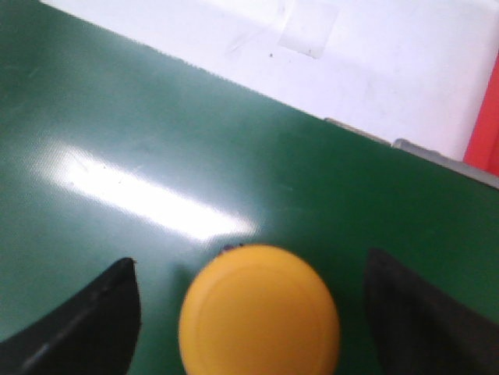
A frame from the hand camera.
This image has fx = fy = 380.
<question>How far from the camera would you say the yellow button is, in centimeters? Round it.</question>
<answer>11</answer>
